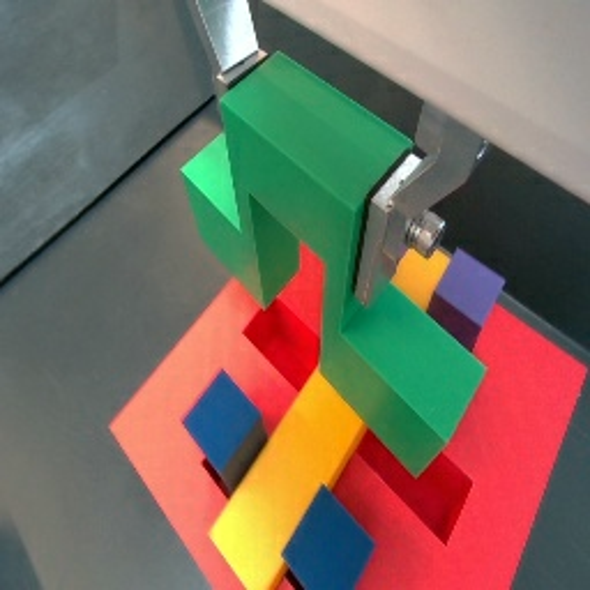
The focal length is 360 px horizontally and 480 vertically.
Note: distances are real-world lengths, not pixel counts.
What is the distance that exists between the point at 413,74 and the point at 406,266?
0.615 ft

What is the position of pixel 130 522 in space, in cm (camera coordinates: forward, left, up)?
(26.8, 11.9, -12.8)

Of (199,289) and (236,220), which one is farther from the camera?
(199,289)

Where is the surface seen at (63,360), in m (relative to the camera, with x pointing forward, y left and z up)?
(0.328, 0.207, -0.046)

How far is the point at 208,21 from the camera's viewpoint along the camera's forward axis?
12.9 centimetres

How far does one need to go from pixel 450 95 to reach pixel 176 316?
30.8 centimetres

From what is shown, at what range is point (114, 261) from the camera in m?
0.374

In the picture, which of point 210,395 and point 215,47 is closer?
point 215,47

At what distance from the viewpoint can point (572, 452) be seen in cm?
26.7

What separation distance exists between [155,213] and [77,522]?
23.5 centimetres

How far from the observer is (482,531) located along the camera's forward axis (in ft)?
0.662

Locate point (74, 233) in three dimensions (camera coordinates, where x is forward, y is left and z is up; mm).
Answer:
(395, 236, 51)

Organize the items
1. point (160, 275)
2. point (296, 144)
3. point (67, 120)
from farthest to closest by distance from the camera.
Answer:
point (67, 120) > point (160, 275) > point (296, 144)

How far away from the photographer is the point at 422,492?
0.256 meters

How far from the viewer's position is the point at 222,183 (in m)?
0.192

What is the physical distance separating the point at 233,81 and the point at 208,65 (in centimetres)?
37.9

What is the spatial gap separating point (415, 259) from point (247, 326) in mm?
127

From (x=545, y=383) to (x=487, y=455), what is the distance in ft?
0.190

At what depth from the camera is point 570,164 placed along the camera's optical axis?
0.195 ft

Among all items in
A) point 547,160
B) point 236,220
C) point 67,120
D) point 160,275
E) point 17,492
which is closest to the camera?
point 547,160

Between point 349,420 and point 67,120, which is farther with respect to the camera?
point 67,120

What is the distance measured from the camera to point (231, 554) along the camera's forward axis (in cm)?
17.9

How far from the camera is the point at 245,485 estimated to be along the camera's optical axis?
19.2 cm
